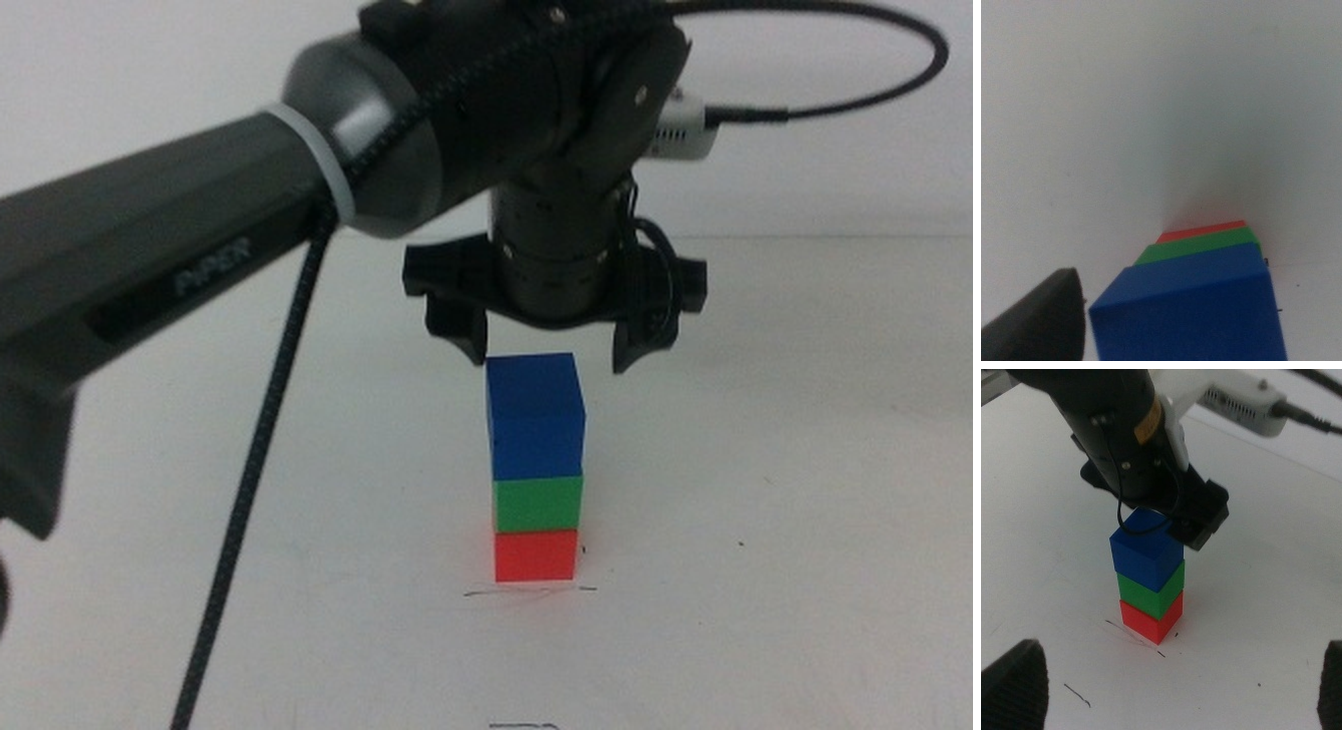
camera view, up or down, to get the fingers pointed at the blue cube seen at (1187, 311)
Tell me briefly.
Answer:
Go down.
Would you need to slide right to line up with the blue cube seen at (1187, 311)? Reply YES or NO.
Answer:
NO
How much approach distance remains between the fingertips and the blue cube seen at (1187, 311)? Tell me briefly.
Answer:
3.4 centimeters ahead.
